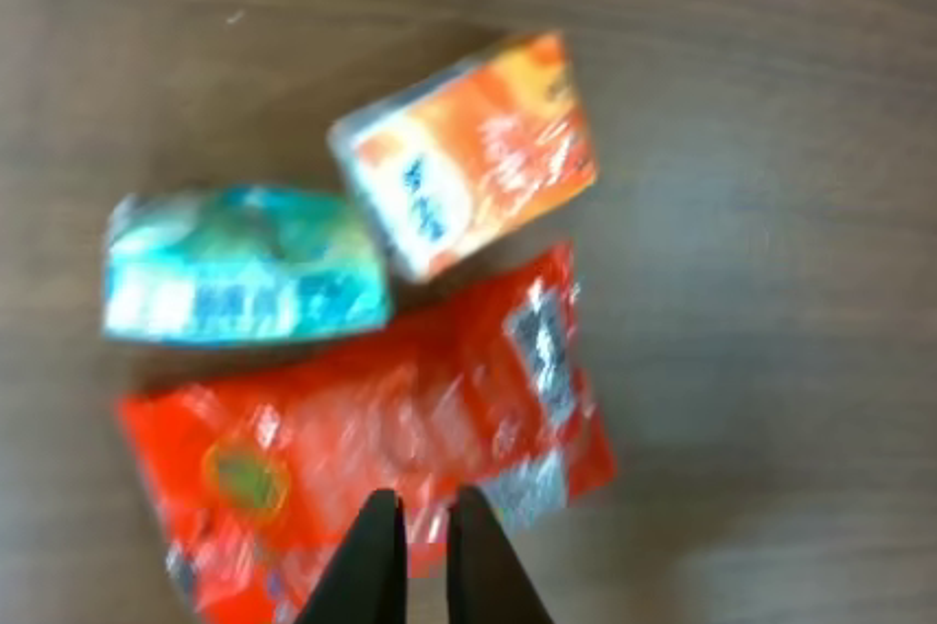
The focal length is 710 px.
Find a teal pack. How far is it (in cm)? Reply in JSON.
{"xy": [246, 261], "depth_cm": 18.3}
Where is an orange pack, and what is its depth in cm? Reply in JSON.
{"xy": [465, 154], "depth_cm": 21.4}
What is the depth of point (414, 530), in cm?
23.3
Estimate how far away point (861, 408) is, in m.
0.34
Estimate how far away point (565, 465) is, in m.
0.25
